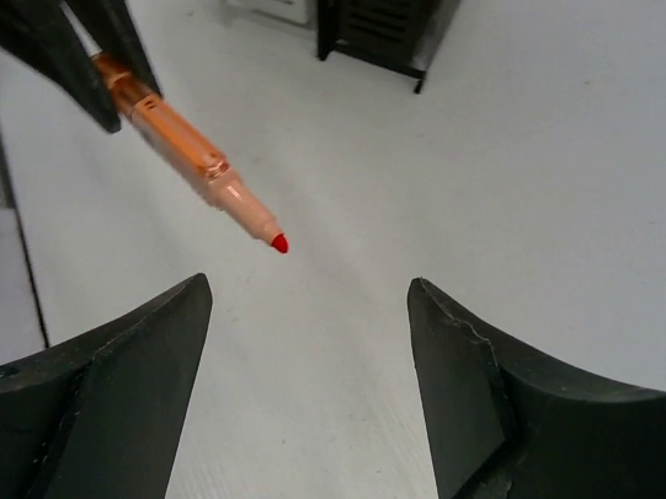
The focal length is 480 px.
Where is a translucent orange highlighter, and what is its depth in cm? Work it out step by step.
Pixel: (203, 166)
Edge pixels: (176, 168), (206, 138)
Apparent span = sqrt((206 - 176)^2 + (168 - 138)^2) = 42 px
Physical span ≈ 1.5 cm
Distance from the camera = focal length * physical span / apparent span = 480 * 1.5 / 42 = 17.1 cm
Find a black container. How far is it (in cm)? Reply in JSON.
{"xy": [387, 0], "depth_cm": 39.6}
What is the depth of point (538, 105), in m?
0.458
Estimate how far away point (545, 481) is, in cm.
6.4
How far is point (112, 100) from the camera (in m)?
0.186
